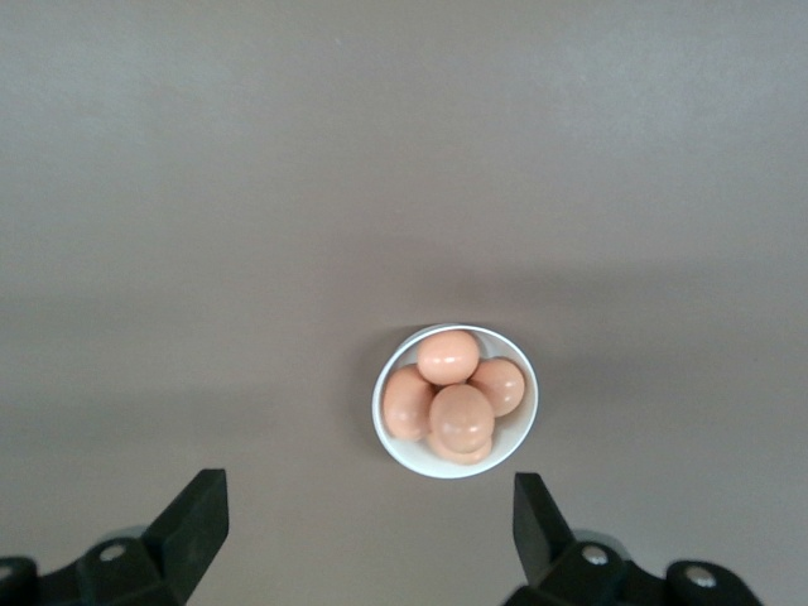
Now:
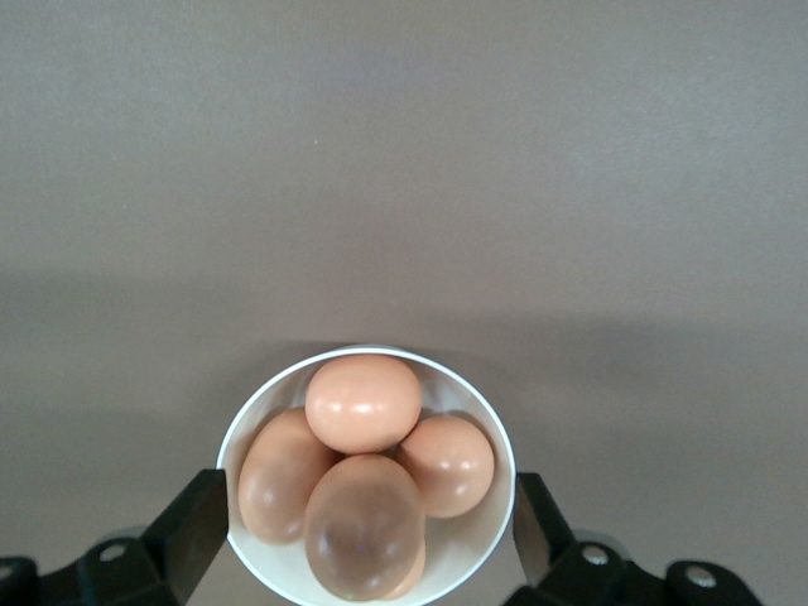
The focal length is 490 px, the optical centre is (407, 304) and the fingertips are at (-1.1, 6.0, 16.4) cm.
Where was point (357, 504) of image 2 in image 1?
[459, 408]
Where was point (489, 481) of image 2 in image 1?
[522, 392]
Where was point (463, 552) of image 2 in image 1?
[512, 434]
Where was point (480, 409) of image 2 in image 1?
[512, 353]
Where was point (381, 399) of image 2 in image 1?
[459, 354]
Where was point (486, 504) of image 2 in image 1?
[522, 405]
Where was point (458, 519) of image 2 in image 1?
[507, 416]
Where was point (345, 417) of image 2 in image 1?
[442, 366]
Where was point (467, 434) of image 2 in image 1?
[507, 368]
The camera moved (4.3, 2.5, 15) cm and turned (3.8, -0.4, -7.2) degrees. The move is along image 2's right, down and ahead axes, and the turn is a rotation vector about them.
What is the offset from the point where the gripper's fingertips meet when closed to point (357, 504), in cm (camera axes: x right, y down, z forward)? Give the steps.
Match in image 1: (459, 408)
Lens distortion: small
Corrected for the turn = (459, 408) rotated by (-3.8, 0.4, 7.2) degrees = (448, 449)
Disparity in x = 448 − 357 = 91 px
Pixels from centre = 448 − 407 = 41 px
Depth = (focal length × move right − pixels from centre × move ahead) / disparity = (490 × 4.3 − 41 × 15) / 91 = (2107 − 615) / 91 = 1492 / 91 = 16.4 cm
Right of the camera = (x − centre x) × depth / focal length = (357 − 407) × 16.4 / 490 = -1.7 cm
Down from the camera = (y − centre y) × depth / focal length = (504 − 304) × 16.4 / 490 = 6.7 cm
Offset = (right, down, depth) − fingertips = (-1.7, 6.7, 16.4) − (-1.1, 6.0, 16.4) = (-0.6, 0.7, 0.0) cm
If I closed now, would that point be between the fingertips? yes
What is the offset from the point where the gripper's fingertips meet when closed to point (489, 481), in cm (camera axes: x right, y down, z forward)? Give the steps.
Match in image 1: (522, 392)
Lens distortion: small
Corrected for the turn = (522, 392) rotated by (-3.8, 0.4, 7.2) degrees = (513, 440)
Disparity in y = 440 − 481 = -41 px
Pixels from centre = 440 − 304 = 136 px
Depth = (focal length × move down − pixels from centre × move ahead) / disparity = (490 × 2.5 − 136 × 15) / (-41) = (1225 − 2040) / (-41) = -815 / (-41) = 19.9 cm
Right of the camera = (x − centre x) × depth / focal length = (489 − 407) × 19.9 / 490 = 3.3 cm
Down from the camera = (y − centre y) × depth / focal length = (481 − 304) × 19.9 / 490 = 7.2 cm
Offset = (right, down, depth) − fingertips = (3.3, 7.2, 19.9) − (-1.1, 6.0, 16.4) = (4.4, 1.2, 3.5) cm
If I closed now, would that point be between the fingertips? no
